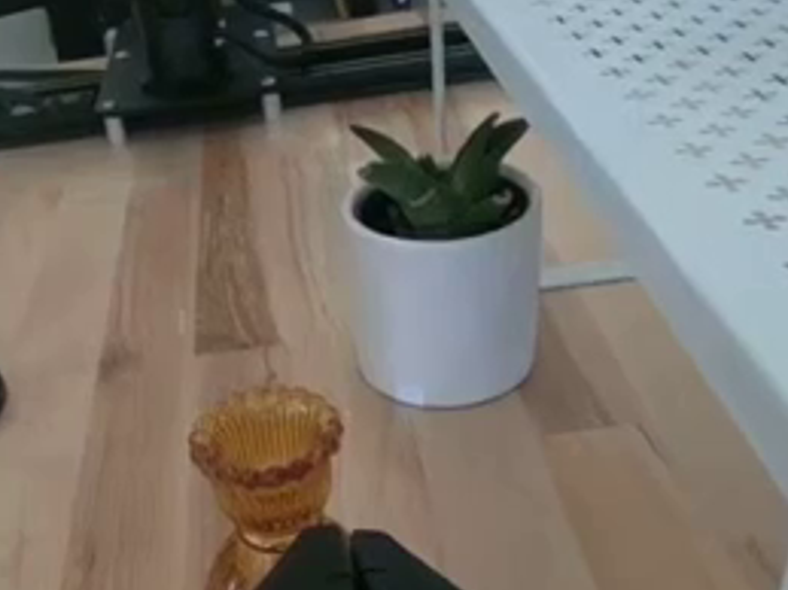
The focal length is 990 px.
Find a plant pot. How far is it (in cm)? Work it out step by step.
Pixel: (445, 290)
Endpoints: (355, 294), (537, 284)
Size in pixels = sqrt((537 - 355)**2 + (294 - 284)**2) = 182 px
True size ~ 6.8 cm
Depth = focal length * true size / size in pixels = 990 * 6.8 / 182 = 37.0 cm
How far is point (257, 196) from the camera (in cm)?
56.7
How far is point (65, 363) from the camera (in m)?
0.451
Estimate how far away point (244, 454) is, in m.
0.240
